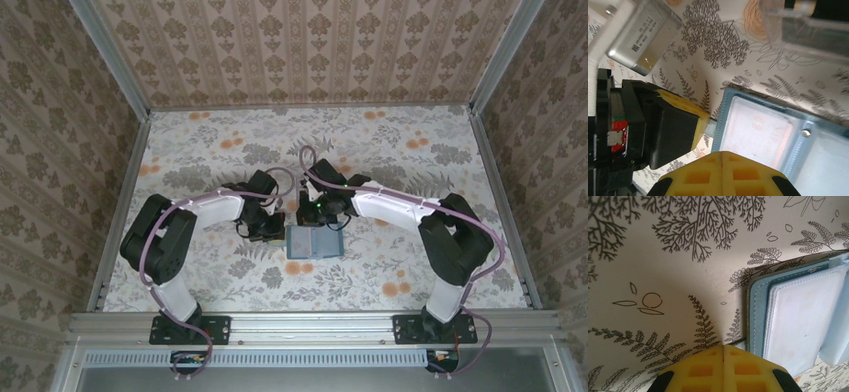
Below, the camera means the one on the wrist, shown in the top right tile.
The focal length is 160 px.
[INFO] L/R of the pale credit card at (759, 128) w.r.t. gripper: right
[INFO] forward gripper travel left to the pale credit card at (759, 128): 45 millimeters
